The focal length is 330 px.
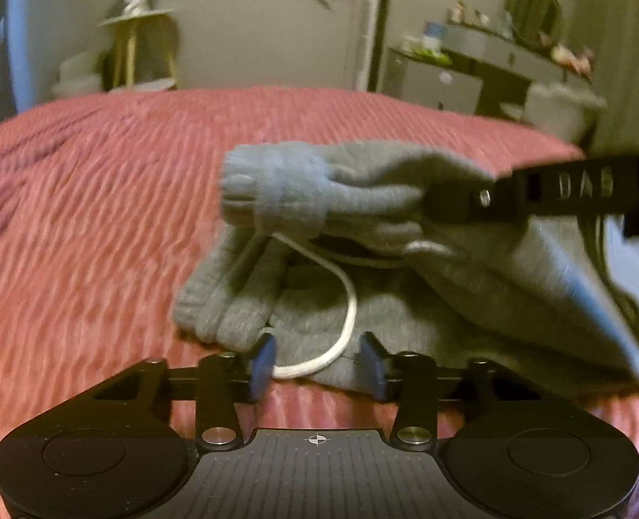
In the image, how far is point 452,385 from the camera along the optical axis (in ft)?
0.28

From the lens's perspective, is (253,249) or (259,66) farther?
(259,66)

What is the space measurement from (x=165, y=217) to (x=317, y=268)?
0.15 m

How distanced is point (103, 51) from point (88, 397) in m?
2.06

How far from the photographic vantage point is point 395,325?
0.17 m

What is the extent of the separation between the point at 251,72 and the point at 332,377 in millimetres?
1857

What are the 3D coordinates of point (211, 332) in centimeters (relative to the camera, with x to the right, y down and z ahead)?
(-5.6, 3.8, 16.2)

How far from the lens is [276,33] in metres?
1.47

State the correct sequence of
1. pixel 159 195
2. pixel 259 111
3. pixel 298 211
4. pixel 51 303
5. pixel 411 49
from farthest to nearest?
1. pixel 411 49
2. pixel 259 111
3. pixel 159 195
4. pixel 51 303
5. pixel 298 211

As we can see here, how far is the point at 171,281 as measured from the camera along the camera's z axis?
0.667 ft

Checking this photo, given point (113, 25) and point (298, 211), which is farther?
point (113, 25)

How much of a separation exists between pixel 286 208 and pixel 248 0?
6.025 feet

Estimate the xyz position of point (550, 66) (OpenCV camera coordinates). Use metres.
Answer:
(1.220, -1.012, 1.183)

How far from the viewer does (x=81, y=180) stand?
0.26 meters

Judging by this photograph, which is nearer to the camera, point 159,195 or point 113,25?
point 159,195

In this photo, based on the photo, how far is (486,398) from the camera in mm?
70

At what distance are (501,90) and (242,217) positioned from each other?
1.77m

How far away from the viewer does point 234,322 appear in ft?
0.54

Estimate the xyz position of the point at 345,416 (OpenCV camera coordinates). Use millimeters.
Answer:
(13, 77, 148)

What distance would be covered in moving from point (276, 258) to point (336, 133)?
256 millimetres

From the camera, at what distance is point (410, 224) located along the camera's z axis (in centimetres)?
14.7

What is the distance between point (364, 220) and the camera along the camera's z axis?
14.1 centimetres

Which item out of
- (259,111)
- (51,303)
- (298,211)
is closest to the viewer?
(298,211)
